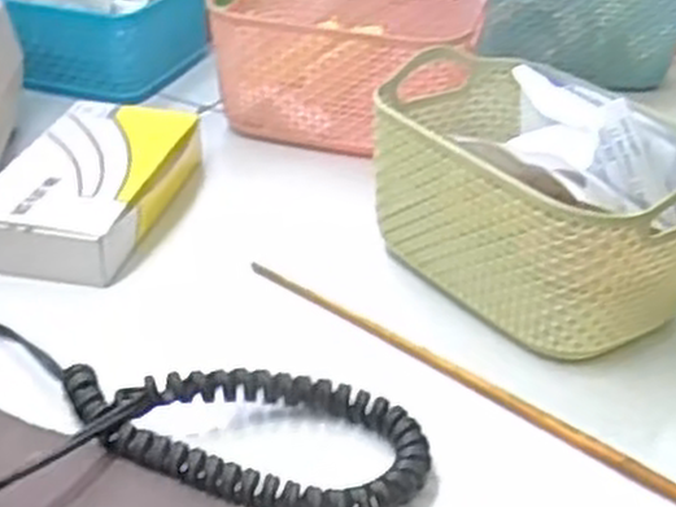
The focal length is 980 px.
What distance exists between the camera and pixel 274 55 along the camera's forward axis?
23.52 inches

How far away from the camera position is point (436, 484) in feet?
1.226

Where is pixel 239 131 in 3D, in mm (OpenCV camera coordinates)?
(-64, -79, 631)

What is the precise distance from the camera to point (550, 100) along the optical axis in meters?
0.512

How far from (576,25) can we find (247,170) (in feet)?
0.888

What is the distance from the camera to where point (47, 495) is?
0.358 metres

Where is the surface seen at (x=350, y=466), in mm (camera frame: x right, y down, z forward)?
(5, 81, 370)

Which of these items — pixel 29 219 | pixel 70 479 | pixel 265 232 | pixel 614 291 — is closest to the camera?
pixel 70 479

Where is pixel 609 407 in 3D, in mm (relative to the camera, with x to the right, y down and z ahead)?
(115, 66, 415)

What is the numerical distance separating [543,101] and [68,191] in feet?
0.822

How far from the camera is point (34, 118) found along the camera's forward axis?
634 millimetres

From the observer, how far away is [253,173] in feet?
1.931

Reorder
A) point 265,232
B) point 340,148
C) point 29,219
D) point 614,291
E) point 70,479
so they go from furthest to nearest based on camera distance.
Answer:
point 340,148
point 265,232
point 29,219
point 614,291
point 70,479

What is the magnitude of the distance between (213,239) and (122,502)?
190mm

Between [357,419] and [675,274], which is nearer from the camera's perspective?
[357,419]

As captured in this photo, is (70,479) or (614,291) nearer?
(70,479)

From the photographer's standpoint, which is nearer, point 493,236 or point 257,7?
point 493,236

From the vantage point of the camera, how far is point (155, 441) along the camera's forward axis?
0.372 meters

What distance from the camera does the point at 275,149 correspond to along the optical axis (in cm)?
61.5

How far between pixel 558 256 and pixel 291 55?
25.3 centimetres

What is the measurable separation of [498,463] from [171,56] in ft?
1.406

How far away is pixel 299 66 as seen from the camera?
1.955 ft

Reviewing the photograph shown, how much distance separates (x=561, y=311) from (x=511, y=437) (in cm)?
6.2
